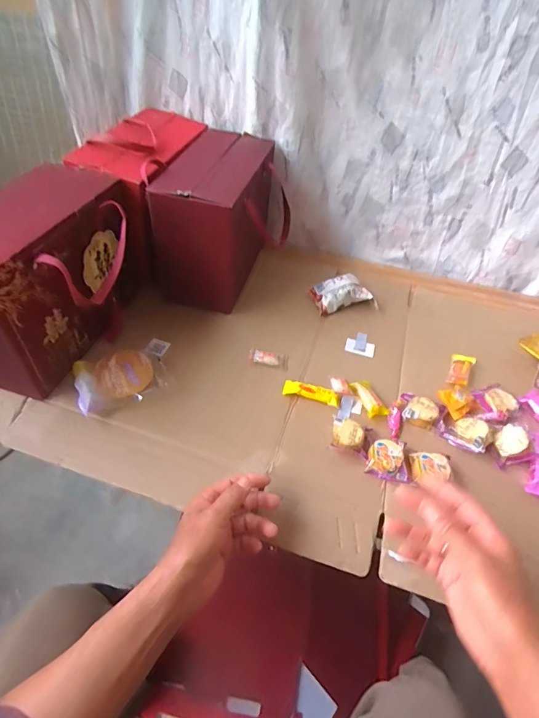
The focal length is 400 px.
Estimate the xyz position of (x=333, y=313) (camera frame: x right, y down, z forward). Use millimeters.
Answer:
(111, -78, 697)

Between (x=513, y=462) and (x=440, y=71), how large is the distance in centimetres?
57.7

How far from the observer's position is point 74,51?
2.319 feet

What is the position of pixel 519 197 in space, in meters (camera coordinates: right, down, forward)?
(0.431, -0.280, 0.694)

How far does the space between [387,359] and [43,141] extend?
0.903m

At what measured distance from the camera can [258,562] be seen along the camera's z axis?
72.0 cm

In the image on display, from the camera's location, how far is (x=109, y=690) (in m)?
0.303

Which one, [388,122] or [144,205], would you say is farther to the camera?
[388,122]

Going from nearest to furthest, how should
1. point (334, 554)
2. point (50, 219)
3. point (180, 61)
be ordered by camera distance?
point (334, 554)
point (50, 219)
point (180, 61)

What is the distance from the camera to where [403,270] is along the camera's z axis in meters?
0.825

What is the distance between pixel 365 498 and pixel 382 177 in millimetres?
561

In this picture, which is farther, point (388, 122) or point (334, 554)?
point (388, 122)

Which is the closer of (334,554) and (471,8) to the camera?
(334,554)

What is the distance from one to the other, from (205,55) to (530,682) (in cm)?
87.8

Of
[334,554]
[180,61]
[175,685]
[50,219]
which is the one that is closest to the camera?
[334,554]

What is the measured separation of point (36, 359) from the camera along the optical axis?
0.531m

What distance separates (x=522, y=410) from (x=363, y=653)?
0.448 meters

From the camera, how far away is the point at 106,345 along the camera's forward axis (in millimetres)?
638

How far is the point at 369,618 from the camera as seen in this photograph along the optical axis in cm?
65.9

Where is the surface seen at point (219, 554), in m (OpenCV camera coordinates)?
(-0.046, 0.183, 0.376)

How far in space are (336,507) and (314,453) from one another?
69 millimetres

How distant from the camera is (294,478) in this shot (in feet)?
1.615

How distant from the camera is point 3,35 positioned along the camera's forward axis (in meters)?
0.802
